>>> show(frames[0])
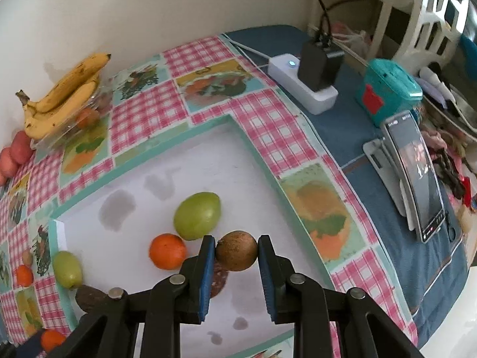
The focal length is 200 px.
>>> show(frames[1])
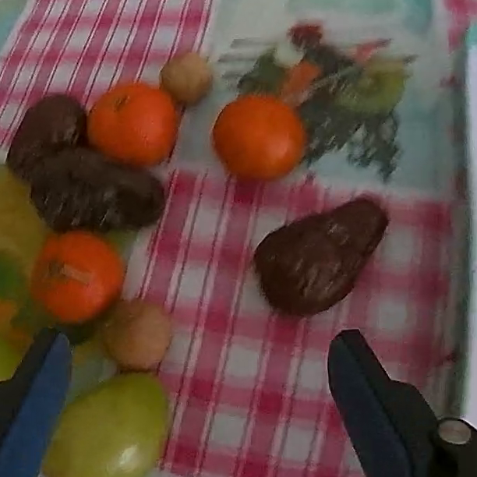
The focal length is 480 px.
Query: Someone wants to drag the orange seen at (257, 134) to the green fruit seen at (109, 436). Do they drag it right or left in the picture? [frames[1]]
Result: left
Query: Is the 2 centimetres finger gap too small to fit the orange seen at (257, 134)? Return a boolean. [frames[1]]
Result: True
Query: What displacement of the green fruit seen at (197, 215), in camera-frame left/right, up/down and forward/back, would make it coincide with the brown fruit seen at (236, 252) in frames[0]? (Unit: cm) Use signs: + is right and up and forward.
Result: (3.3, -1.4, -6.2)
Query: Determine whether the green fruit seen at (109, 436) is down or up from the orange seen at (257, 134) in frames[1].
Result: down
